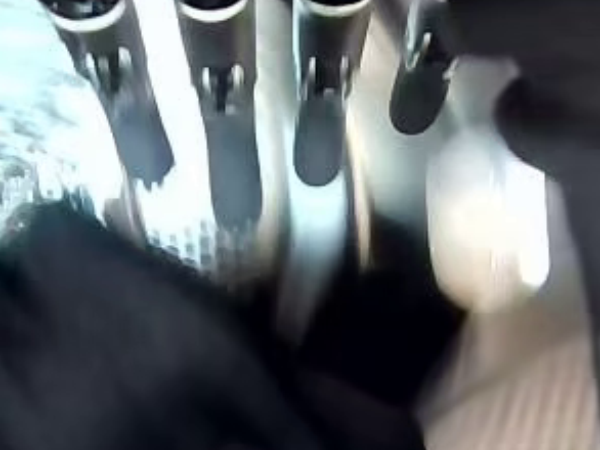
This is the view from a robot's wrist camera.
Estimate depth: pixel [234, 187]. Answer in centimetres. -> 17.2 cm
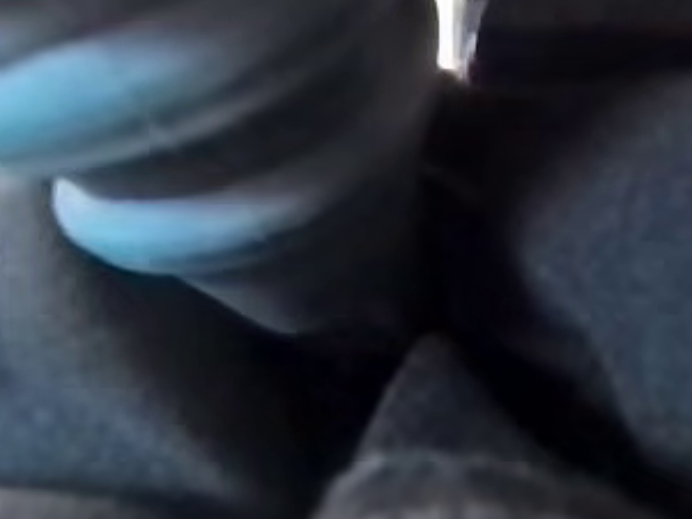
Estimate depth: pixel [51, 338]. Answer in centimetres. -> 6.9 cm
